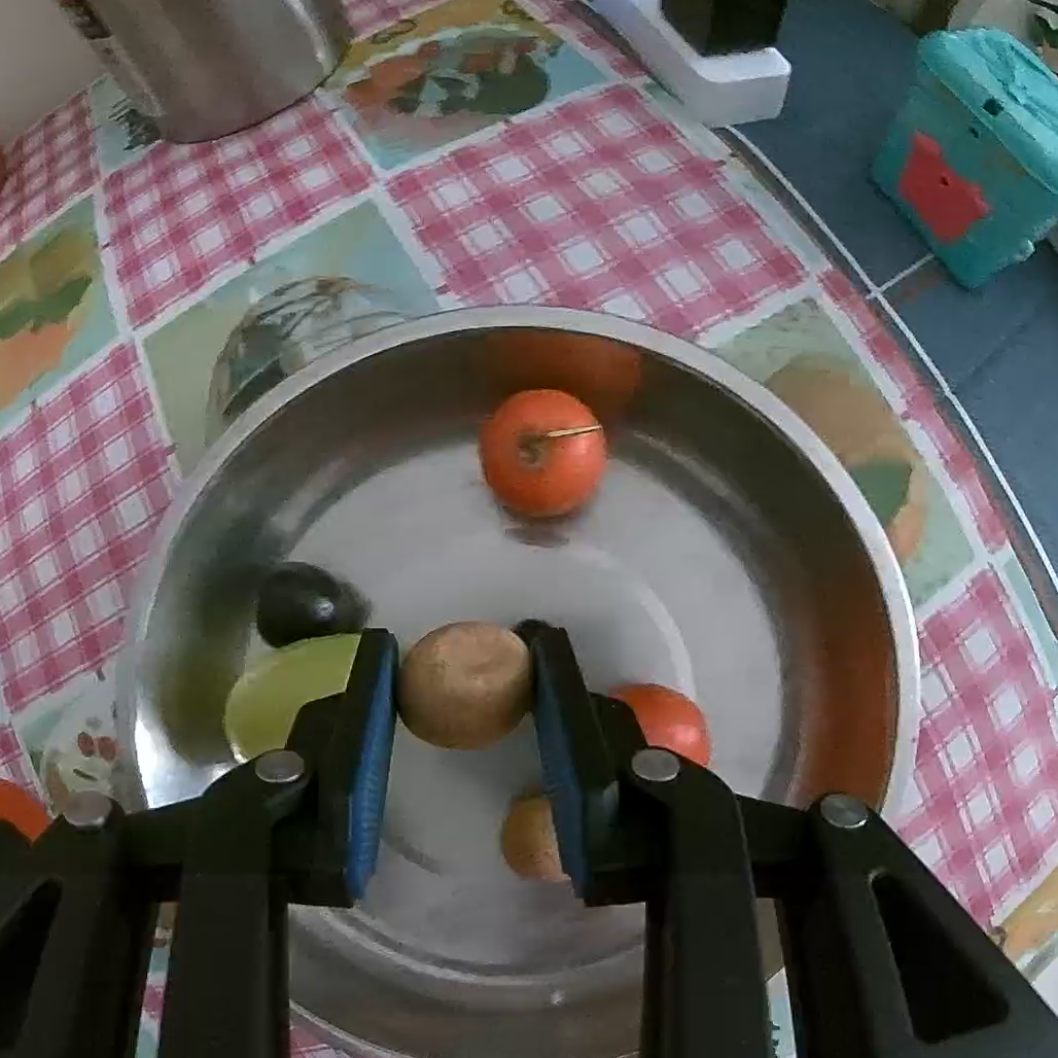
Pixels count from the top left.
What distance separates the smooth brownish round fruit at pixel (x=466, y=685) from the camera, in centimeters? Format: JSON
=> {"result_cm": 10.1}
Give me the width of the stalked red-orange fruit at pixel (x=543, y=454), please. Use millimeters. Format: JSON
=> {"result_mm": 35}
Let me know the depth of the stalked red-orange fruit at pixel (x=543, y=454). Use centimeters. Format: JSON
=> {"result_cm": 16.7}
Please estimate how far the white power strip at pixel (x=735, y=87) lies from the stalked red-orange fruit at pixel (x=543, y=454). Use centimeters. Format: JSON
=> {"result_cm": 18.2}
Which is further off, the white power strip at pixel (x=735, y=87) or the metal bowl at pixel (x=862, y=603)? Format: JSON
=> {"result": "white power strip"}
